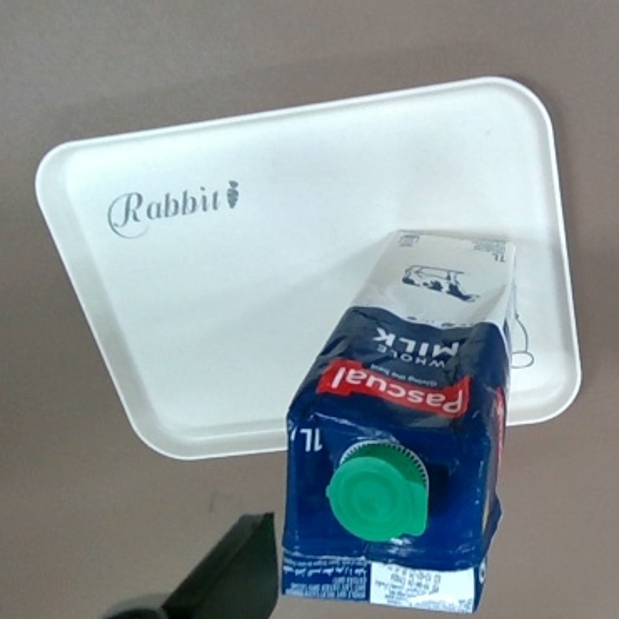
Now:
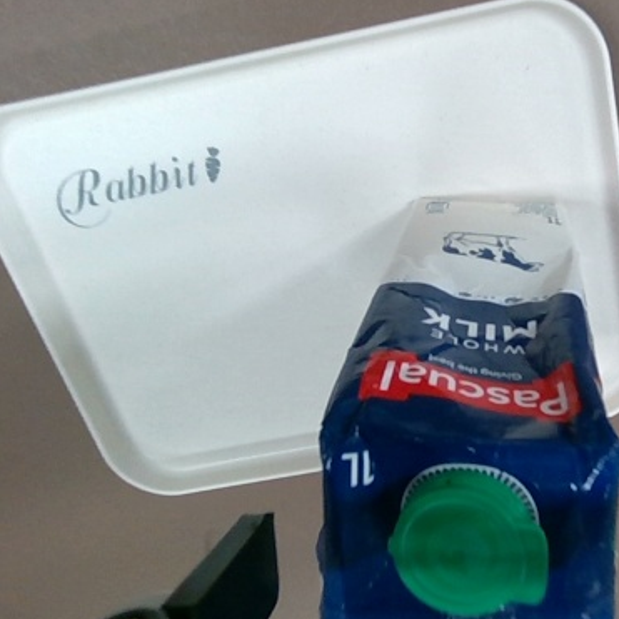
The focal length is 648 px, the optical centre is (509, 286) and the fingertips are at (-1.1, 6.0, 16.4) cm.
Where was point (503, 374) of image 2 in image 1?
[423, 381]
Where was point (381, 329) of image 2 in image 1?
[341, 343]
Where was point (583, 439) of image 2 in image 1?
[462, 430]
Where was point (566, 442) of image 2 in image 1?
[452, 431]
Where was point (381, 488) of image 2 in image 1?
[325, 453]
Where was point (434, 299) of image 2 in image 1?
[386, 321]
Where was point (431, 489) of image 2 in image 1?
[357, 456]
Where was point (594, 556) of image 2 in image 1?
[468, 511]
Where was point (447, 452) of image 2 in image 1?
[371, 433]
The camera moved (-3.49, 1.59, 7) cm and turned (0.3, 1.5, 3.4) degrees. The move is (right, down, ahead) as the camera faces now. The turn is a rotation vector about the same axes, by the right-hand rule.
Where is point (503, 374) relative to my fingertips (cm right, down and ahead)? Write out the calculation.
Same point in image 1: (423, 381)
Lens distortion: small
With the camera's turn undone = (423, 381) rotated by (-0.3, -1.5, -3.4) degrees = (412, 390)
Parallax in x = 412 - 503 = -91 px
Pixels from centre = 412 - 509 = -97 px
Depth = (focal length * move right - pixels from centre * move ahead) / parallax = (648 * (-3.49) - (-97) * 7) / (-91) = (-2261.52 - (-679)) / (-91) = -1582.52 / (-91) = 17.4 cm
Right of the camera = (x - centre x) * depth / focal length = (503 - 509) * 17.4 / 648 = -0.2 cm
Down from the camera = (y - centre y) * depth / focal length = (374 - 286) * 17.4 / 648 = 2.4 cm
Offset = (right, down, depth) - fingertips = (-0.2, 2.4, 17.4) - (-1.1, 6.0, 16.4) = (0.9, -3.6, 1.0) cm
Between the fingers? no
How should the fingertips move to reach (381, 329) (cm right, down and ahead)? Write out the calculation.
Same point in image 1: (341, 343)
Lens distortion: small
With the camera's turn undone = (341, 343) rotated by (-0.3, -1.5, -3.4) degrees = (327, 357)
Parallax in x = 327 - 381 = -54 px
Pixels from centre = 327 - 509 = -182 px
Depth = (focal length * move right - pixels from centre * move ahead) / parallax = (648 * (-3.49) - (-182) * 7) / (-54) = (-2261.52 - (-1274)) / (-54) = -987.52 / (-54) = 18.3 cm
Right of the camera = (x - centre x) * depth / focal length = (381 - 509) * 18.3 / 648 = -3.6 cm
Down from the camera = (y - centre y) * depth / focal length = (329 - 286) * 18.3 / 648 = 1.2 cm
Offset = (right, down, depth) - fingertips = (-3.6, 1.2, 18.3) - (-1.1, 6.0, 16.4) = (-2.5, -4.8, 1.9) cm
Between the fingers? no
